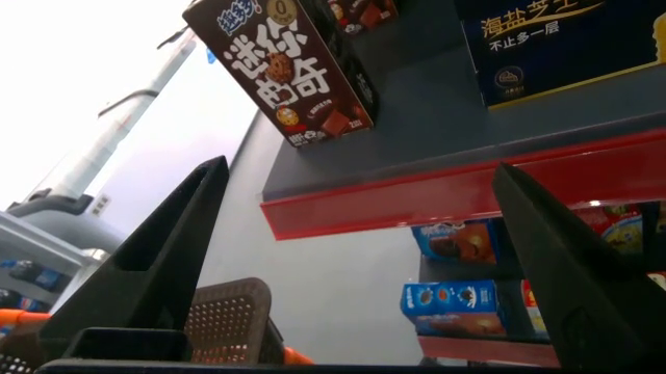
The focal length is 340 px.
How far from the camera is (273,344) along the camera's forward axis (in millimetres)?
326

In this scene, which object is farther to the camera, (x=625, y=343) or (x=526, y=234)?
(x=526, y=234)

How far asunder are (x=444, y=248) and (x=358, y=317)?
64.3 cm

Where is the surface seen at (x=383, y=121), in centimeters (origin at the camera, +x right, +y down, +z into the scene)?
(4.4, -6.1, 29.1)

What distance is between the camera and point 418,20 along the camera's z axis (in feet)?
1.198

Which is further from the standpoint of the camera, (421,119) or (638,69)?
(421,119)

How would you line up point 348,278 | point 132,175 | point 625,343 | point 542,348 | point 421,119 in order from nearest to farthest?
1. point 625,343
2. point 421,119
3. point 542,348
4. point 348,278
5. point 132,175

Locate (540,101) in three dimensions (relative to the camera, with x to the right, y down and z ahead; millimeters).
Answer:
(137, -60, 223)

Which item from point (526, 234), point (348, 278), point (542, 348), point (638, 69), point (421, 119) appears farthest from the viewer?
point (348, 278)

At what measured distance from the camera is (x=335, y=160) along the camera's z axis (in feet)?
0.954

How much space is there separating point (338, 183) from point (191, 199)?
178 millimetres

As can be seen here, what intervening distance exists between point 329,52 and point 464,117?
109mm

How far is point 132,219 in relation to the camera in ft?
5.450

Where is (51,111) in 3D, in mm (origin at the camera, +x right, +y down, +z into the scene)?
(-1542, -446, 1858)

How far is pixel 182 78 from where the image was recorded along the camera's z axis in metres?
2.098

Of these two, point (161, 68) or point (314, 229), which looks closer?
point (314, 229)

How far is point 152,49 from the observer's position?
2395 mm

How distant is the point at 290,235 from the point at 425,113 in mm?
158

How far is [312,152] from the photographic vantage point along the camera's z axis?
0.314 meters

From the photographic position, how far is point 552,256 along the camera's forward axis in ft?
0.304

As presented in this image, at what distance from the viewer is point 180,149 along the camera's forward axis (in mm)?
1976

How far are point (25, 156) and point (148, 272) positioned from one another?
2257 millimetres
